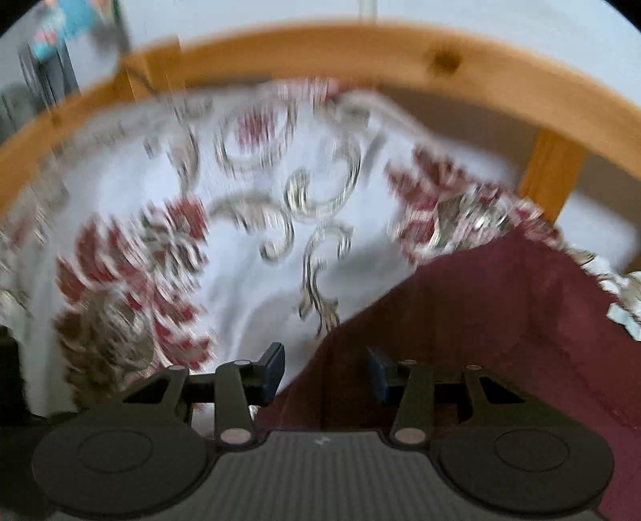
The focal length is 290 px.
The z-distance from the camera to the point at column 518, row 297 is 162 millimetres.
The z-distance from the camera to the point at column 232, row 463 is 47 millimetres.
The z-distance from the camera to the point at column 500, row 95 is 166 millimetres.
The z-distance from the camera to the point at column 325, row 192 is 226 millimetres.
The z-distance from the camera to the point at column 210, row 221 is 216 millimetres.
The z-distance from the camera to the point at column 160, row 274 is 202 millimetres.
